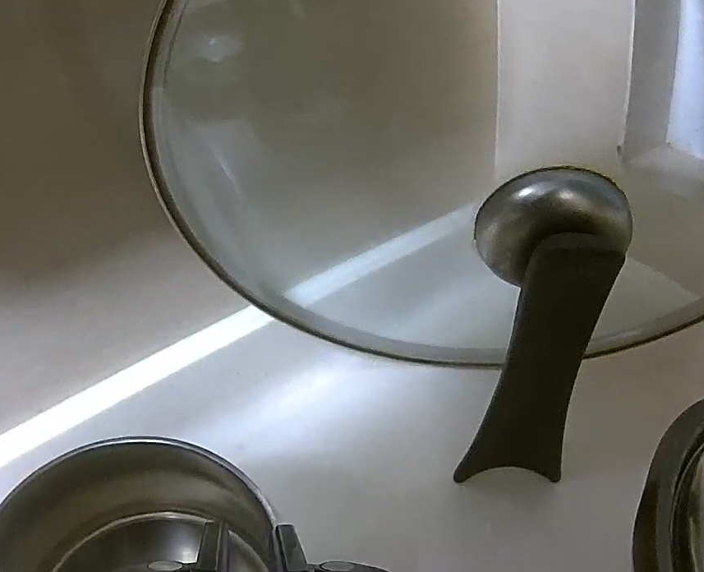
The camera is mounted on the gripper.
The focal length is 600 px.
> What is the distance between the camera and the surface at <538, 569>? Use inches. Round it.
approx. 11in
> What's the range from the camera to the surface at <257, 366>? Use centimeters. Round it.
approx. 36cm
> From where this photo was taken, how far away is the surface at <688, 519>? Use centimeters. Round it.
approx. 19cm
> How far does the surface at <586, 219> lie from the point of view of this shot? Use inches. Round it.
approx. 9in
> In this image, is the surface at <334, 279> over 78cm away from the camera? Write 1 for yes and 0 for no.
0
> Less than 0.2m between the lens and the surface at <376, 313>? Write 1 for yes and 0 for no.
0
